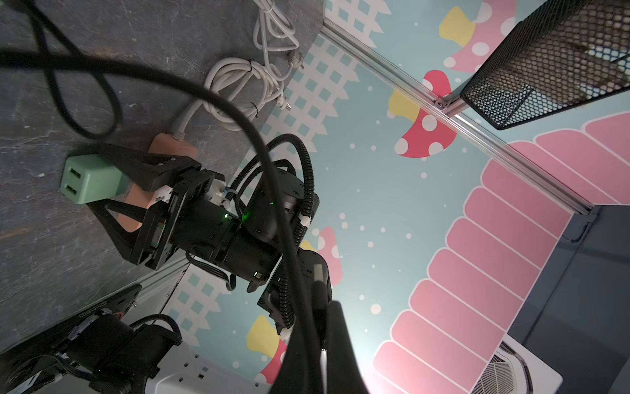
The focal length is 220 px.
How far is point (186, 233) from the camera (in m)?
0.23
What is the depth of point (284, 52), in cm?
48.9
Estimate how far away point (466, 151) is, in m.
0.68
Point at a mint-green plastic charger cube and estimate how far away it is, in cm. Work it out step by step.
Pixel: (93, 181)
Edges: (90, 154), (95, 200)
Size in the image = √((95 - 90)² + (200 - 154)²) = 46 px
Actual size ≈ 4.4 cm
Depth = focal length · actual size / size in the image = 220 · 4.4 / 46 = 21.0 cm
